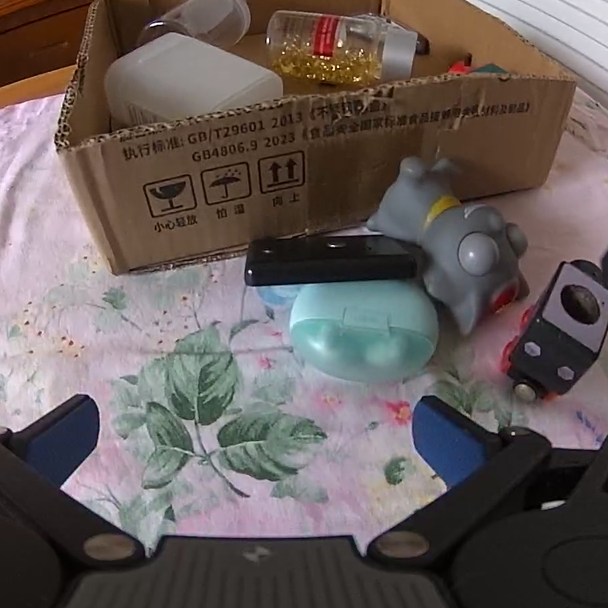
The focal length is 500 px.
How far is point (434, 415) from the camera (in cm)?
12.0
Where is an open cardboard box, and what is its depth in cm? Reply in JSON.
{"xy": [329, 169], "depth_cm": 21.2}
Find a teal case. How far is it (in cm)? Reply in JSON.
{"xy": [362, 332], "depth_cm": 18.2}
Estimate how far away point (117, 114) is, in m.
0.27
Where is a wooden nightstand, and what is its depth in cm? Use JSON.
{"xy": [42, 15], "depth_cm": 88.1}
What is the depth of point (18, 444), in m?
0.10
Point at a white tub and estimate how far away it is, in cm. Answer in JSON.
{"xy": [189, 85], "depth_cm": 23.8}
